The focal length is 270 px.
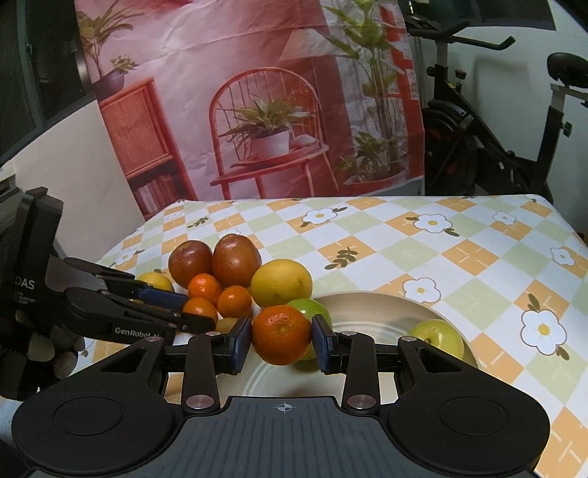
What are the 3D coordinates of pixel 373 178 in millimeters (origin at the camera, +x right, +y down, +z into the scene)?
(402, -343, 1118)

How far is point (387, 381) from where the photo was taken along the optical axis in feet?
0.54

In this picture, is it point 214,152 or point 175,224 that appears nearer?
point 175,224

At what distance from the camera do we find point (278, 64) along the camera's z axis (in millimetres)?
786

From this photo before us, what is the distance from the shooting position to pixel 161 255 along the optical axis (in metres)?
0.47

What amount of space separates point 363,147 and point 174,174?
2.454ft

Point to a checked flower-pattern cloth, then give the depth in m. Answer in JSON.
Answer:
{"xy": [423, 243], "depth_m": 0.316}

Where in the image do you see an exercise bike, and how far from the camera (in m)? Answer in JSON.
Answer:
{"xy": [475, 120], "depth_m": 0.836}

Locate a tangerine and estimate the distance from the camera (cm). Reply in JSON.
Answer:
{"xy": [281, 338], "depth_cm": 13.3}

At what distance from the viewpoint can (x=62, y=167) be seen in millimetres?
942

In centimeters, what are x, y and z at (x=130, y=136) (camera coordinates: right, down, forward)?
(-50.8, -40.2, 75.4)

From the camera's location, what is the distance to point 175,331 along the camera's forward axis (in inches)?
7.45

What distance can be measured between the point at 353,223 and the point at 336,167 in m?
0.73

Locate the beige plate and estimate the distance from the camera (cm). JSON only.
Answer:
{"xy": [371, 309], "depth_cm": 23.0}

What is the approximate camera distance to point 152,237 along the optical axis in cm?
55.5

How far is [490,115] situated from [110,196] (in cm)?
191.5

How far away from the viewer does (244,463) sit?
40mm

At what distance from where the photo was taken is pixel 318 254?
0.35m

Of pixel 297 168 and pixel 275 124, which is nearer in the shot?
pixel 275 124

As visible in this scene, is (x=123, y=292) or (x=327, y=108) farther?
(x=327, y=108)

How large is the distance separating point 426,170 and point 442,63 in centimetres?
57.8

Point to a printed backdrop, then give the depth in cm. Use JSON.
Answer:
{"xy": [257, 92], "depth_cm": 82.1}
